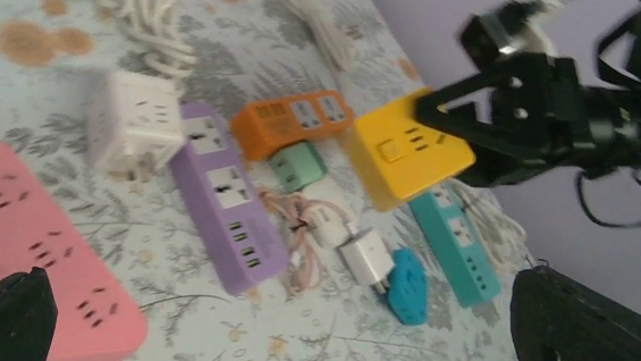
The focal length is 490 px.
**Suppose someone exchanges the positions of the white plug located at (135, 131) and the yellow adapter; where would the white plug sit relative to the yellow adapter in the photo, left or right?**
right

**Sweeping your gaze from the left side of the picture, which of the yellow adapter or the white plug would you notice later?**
the yellow adapter

